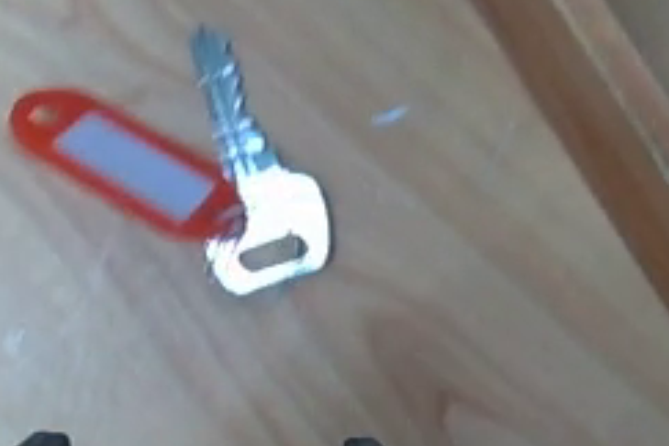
To be centred horizontally in the shot, must the red-tagged key move to the right or to the left? Answer: right
Is the red-tagged key narrow enough to fit in the gripper, which opens to 1.4 inches? (yes/no) Answer: Yes
